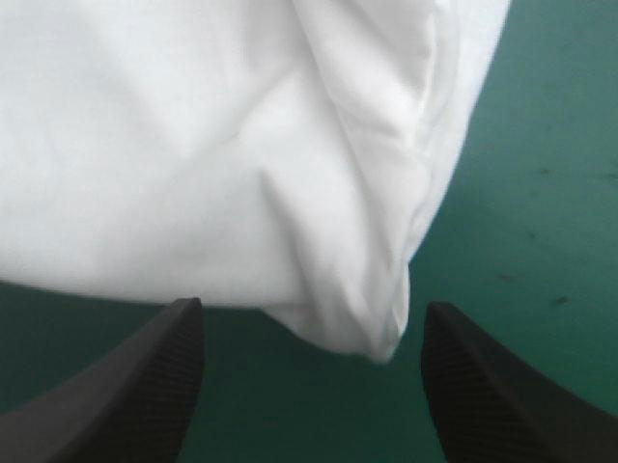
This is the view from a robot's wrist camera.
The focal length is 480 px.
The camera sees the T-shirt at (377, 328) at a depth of 144 millimetres.
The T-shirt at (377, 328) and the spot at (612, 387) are 85 millimetres apart.
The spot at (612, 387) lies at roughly 160 millimetres from the camera.
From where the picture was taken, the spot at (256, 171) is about 138 millimetres away.
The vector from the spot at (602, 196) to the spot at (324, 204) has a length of 82 millimetres.
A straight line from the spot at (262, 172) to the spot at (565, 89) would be 88 millimetres long.
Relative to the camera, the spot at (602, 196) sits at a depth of 142 millimetres.
